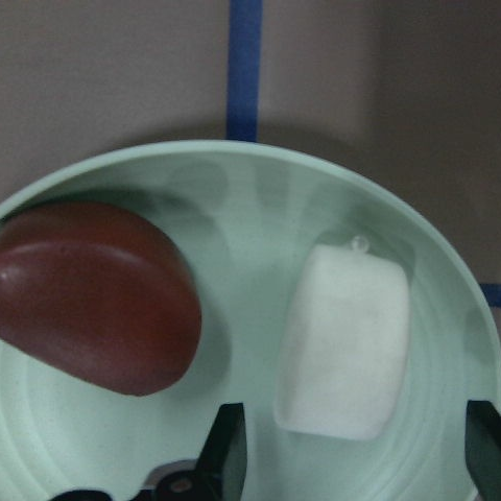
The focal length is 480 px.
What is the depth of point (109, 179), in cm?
14.1
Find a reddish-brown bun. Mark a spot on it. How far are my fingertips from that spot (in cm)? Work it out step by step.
Where the fingertips would meet: pixel (353, 426), depth ≈ 16.0 cm
Reddish-brown bun: pixel (89, 308), depth ≈ 12.7 cm
Ahead = object depth − fingertip depth = 12.7 − 16.0 = -3.3 cm
Right of the fingertips ≈ -7.2 cm
Down from the fingertips ≈ -4.3 cm
Straight-line distance = √(ahead² + right² + down²) = √((-3.3)² + (-7.2)² + (-4.3)²) = 9.0 cm
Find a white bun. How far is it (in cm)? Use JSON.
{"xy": [346, 356], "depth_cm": 15.3}
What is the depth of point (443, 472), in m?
0.191
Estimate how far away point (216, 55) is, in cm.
15.2
